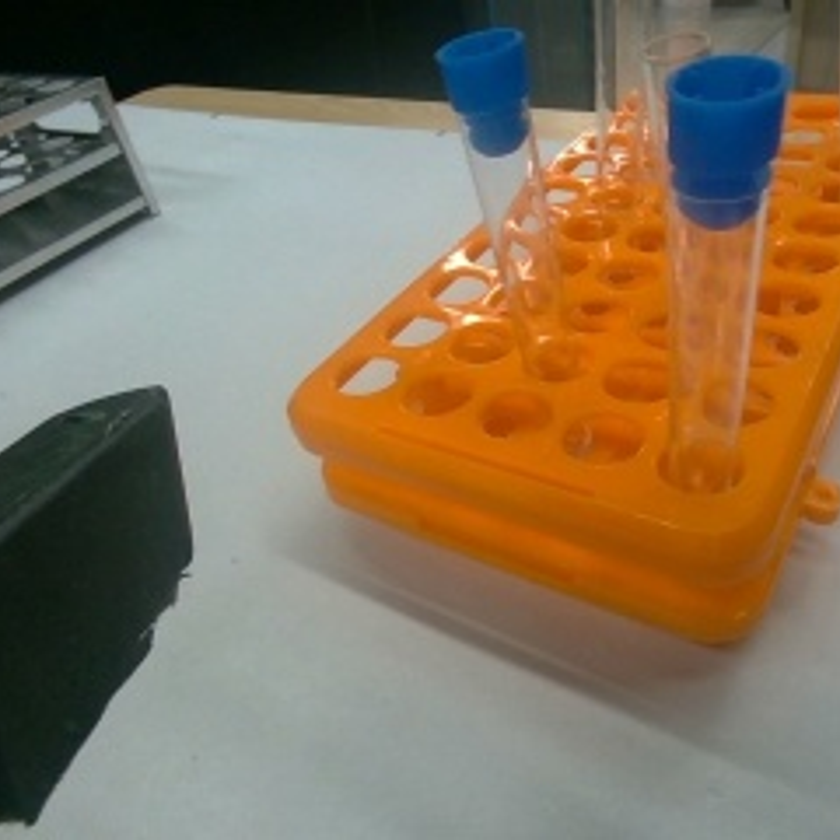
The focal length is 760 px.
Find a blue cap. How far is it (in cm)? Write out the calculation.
Pixel: (484, 61)
Endpoints: (453, 106), (525, 80)
Apparent span = sqrt((525 - 453)^2 + (106 - 80)^2) = 77 px
Physical span ≈ 1.5 cm
Depth = focal length * physical span / apparent span = 760 * 1.5 / 77 = 14.8 cm
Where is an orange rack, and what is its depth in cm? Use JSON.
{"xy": [498, 460], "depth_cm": 17.2}
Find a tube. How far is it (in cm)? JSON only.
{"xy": [712, 288], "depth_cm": 12.2}
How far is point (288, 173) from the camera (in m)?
0.449
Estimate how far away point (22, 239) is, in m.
0.372
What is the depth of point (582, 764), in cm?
16.6
